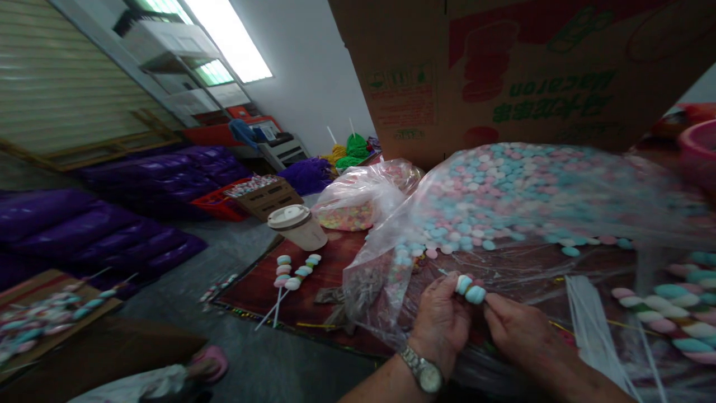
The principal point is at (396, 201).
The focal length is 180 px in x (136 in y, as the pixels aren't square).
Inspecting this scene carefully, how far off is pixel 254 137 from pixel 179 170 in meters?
0.777

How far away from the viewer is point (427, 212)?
442 mm

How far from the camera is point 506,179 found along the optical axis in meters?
0.449

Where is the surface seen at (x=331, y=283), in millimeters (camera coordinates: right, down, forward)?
(-131, 221, 363)

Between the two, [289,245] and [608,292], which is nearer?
[608,292]

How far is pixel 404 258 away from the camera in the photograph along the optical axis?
1.253 ft

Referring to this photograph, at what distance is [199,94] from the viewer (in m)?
1.601

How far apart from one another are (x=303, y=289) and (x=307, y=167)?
1976mm

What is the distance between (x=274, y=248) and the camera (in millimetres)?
481

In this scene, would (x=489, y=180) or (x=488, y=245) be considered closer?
(x=488, y=245)

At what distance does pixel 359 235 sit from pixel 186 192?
2.197 m

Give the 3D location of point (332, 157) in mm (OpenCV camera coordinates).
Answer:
(-754, -701, 2154)

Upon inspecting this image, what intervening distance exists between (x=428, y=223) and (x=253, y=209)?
5.517ft

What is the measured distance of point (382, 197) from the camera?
42.7 centimetres

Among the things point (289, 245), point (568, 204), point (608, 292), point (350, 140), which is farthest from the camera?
point (350, 140)

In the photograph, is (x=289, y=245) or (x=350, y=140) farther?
(x=350, y=140)

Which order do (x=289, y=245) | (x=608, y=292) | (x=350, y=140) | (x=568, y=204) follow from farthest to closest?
(x=350, y=140)
(x=289, y=245)
(x=568, y=204)
(x=608, y=292)

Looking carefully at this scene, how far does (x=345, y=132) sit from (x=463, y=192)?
6.253 feet

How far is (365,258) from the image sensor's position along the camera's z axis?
0.333 m

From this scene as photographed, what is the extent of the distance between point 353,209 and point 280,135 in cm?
231.4

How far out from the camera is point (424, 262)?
38.1 cm

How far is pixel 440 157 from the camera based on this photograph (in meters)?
0.634

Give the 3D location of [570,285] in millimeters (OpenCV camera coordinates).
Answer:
(295, 188, 304)
